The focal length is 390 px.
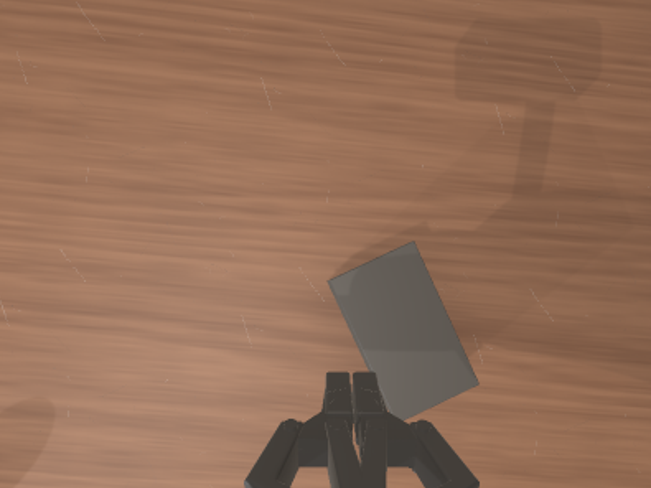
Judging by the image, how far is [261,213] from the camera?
0.28m

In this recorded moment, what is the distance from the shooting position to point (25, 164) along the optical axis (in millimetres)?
282

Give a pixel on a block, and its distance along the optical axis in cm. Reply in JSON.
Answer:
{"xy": [402, 332], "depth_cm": 23.2}

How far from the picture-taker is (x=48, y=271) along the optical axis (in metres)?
0.27

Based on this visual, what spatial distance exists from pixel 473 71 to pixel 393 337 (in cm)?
20.3

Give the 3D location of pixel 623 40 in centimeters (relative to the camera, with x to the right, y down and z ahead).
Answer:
(21.8, -14.5, 30.9)

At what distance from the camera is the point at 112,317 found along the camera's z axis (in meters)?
0.27

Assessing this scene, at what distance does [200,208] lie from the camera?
283 mm

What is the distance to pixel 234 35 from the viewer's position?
11.73 inches

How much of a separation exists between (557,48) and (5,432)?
480 mm

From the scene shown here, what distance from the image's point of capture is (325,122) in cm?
29.3

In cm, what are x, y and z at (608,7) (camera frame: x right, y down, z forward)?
(20.6, -16.8, 31.1)

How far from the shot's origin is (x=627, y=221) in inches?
11.55
